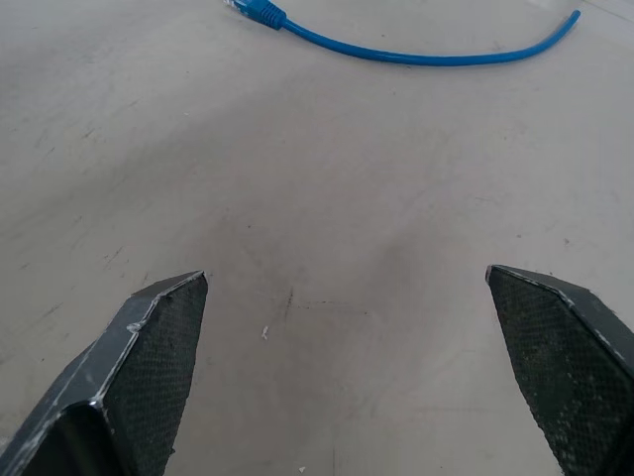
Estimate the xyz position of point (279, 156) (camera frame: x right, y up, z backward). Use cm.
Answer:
(-1.3, 3.4, -16.0)

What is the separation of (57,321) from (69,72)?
0.407 ft

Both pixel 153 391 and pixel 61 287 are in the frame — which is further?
pixel 61 287

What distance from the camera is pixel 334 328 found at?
0.122m

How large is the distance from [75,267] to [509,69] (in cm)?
22.2

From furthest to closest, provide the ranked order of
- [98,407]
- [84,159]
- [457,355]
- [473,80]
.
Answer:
[473,80]
[84,159]
[457,355]
[98,407]

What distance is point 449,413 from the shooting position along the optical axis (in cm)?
11.0

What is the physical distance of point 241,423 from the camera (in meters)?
0.101

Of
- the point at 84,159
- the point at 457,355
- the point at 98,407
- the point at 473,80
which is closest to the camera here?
the point at 98,407

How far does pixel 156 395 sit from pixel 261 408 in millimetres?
43

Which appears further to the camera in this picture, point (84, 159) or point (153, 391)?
point (84, 159)

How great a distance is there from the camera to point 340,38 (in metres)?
0.206

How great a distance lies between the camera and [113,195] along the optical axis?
0.142 metres

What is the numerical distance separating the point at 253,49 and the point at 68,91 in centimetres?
8.8

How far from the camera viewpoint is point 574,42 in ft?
0.741

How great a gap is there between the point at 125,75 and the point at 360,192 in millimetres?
123

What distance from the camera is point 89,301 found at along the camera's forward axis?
4.70 inches

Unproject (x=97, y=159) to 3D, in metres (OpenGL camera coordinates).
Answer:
(-0.084, 0.031, -0.151)

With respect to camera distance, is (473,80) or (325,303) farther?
(473,80)

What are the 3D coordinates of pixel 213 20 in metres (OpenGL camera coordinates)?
(-0.053, 0.117, -0.206)

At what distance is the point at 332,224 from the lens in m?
0.143

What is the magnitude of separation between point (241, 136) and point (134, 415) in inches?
4.89

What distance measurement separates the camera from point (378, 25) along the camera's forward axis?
21.5 centimetres
